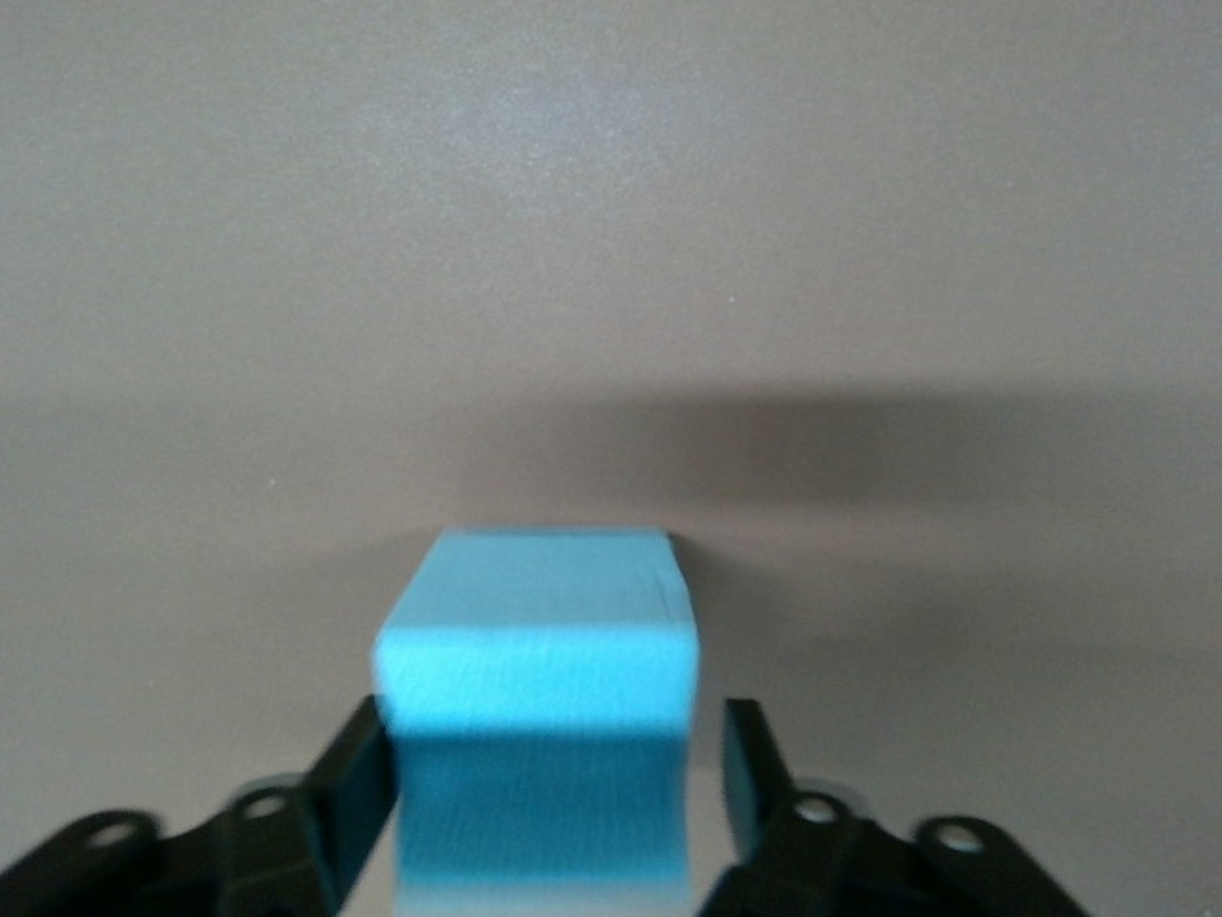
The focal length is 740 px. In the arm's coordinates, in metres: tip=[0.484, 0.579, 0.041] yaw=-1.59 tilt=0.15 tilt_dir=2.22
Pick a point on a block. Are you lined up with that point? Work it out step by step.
Block: at (537, 654)
Where the gripper would land: (567, 730)
Offset right in the picture: about -0.002 m
Offset up in the picture: about 0.026 m
Picture right, in the arm's axes = (cos(yaw), sin(yaw)) = (cos(-1.59), sin(-1.59)) = (-0.019, -1.000)
Picture up, in the arm's axes = (-sin(yaw), cos(yaw)) = (1.000, -0.019)
Move = offset right * picture right + offset up * picture up = -0.002 * (-0.019, -1.000) + 0.026 * (1.000, -0.019) = (0.026, 0.002) m
New position = tip + move = (0.484, 0.579) + (0.026, 0.002) = (0.510, 0.581) m
Distance to move = sqrt(0.026^2 + 0.002^2) = 0.026 m
Lined up (within 0.02 m)? 0.026 >= 0.02, so no
